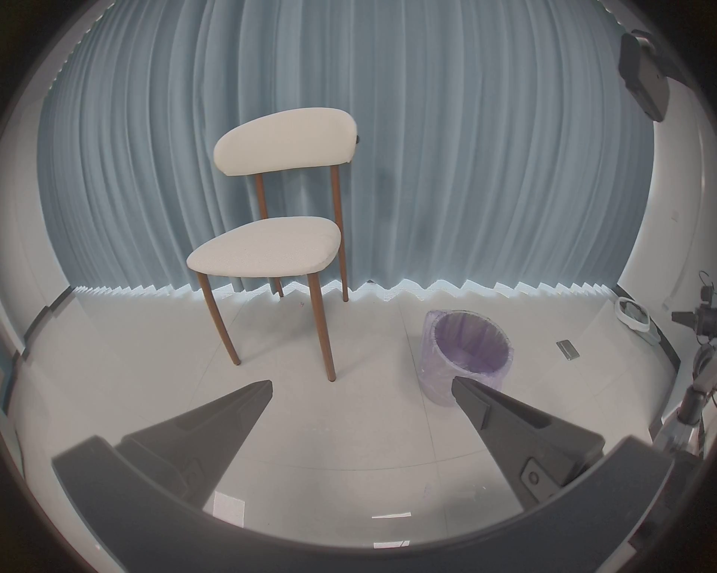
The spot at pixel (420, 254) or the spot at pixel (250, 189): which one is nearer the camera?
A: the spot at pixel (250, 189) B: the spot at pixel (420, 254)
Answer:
A
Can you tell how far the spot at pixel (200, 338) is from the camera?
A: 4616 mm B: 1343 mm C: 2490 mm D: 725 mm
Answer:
D
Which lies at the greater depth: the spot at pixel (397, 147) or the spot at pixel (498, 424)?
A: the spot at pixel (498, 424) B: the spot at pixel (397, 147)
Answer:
B
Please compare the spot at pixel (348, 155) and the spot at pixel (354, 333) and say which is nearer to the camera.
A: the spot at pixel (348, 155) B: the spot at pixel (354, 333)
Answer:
A
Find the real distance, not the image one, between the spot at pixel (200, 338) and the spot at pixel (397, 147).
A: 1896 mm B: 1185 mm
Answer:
B
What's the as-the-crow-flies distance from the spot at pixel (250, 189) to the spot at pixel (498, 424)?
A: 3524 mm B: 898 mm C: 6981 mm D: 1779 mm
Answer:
B
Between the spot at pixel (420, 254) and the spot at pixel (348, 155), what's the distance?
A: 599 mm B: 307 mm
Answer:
A
